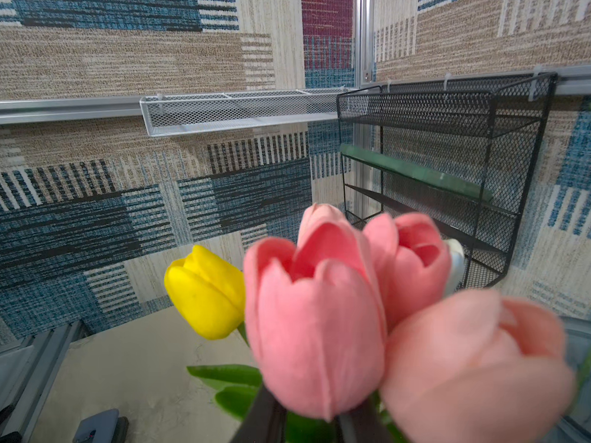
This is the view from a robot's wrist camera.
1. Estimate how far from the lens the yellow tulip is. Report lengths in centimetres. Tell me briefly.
Roughly 11.9 centimetres.
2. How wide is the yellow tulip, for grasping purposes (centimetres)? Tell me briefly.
Around 4.2 centimetres, I'd say.
